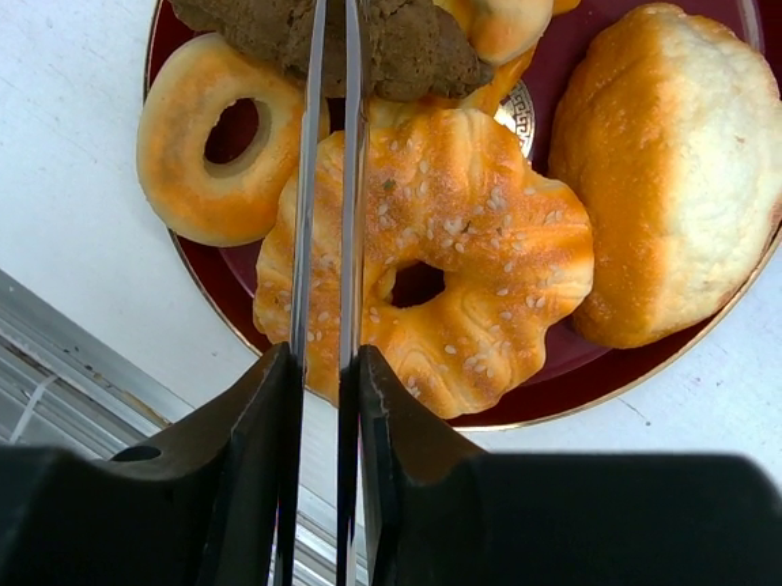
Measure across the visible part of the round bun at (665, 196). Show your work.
Physical size ≈ 14.2 cm
Edges: (665, 4), (665, 335)
Size in the image = 335 - 4 = 331 px
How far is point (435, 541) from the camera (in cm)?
5.0
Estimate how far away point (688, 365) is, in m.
0.282
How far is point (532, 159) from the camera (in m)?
0.261
